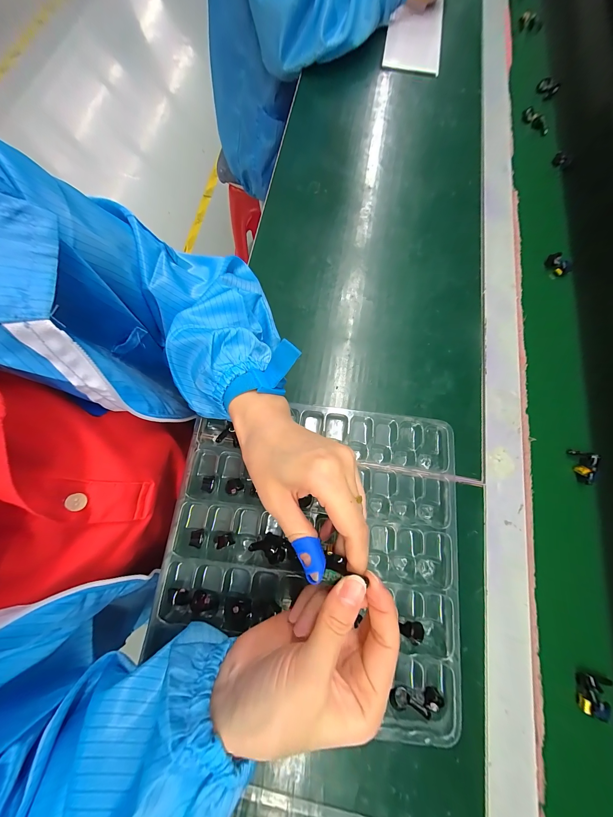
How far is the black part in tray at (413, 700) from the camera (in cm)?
21.4
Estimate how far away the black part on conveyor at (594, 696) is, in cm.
23.5
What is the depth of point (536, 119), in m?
0.419
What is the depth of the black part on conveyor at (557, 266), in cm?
35.5
